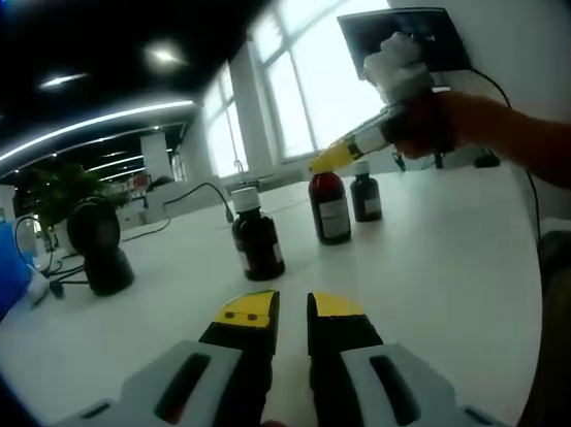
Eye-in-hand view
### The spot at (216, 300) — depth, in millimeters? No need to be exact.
215

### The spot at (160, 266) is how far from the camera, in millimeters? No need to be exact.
350

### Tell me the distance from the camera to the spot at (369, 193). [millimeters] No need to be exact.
325

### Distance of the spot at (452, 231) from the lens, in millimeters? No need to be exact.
225

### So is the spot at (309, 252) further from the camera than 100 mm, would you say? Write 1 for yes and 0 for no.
1

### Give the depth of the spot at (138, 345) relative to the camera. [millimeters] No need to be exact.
144

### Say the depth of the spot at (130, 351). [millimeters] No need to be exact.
133

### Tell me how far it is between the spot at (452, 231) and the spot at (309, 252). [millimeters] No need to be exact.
203

